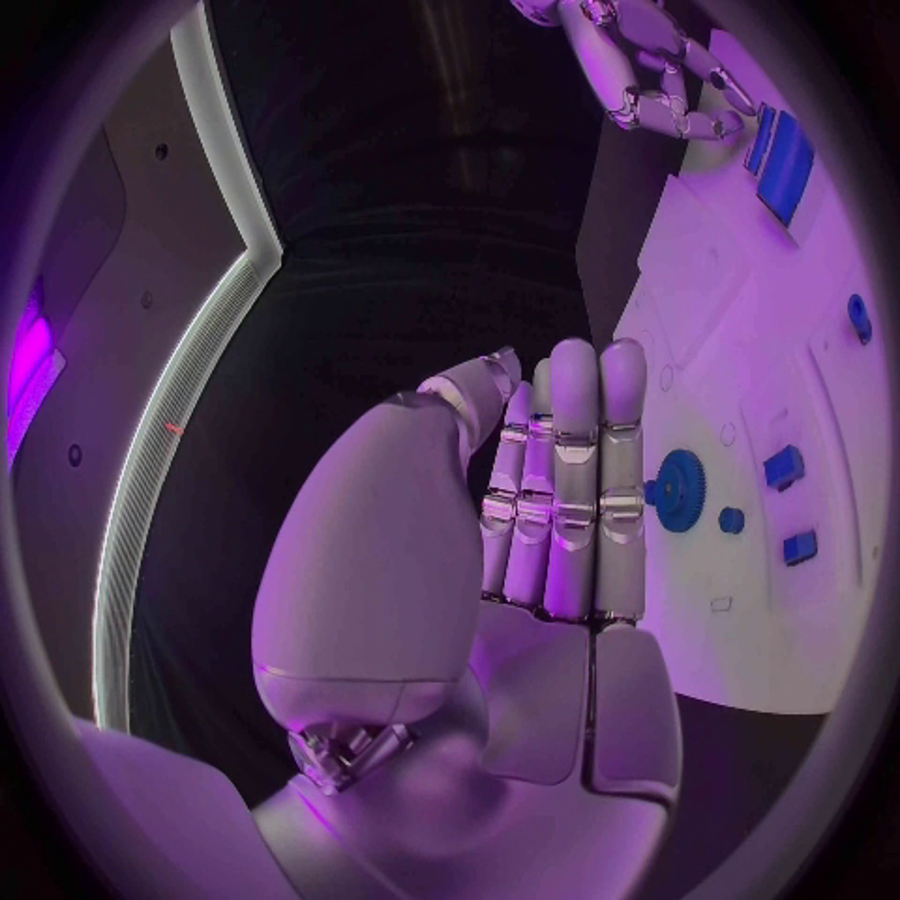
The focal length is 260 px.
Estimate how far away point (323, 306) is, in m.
1.017
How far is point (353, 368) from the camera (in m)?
0.880
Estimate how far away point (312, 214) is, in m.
1.081
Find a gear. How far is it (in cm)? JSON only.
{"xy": [679, 492], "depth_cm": 16.2}
